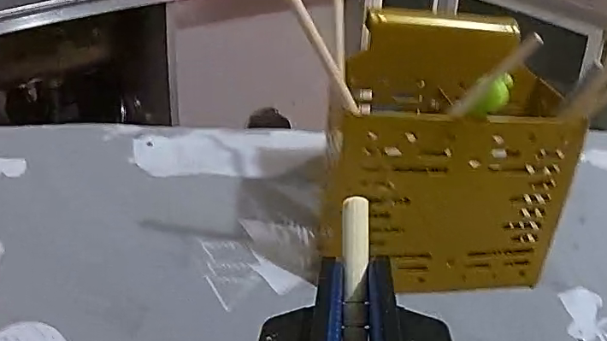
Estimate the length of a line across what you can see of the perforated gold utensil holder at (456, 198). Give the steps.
Physical size ≈ 18.1 cm
Edges: (445, 290), (465, 17)
Size in the image = √((465 − 445)² + (290 − 17)²) = 274 px
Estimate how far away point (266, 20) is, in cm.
126.6
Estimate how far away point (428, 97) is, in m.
0.357
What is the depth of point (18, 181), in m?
0.382
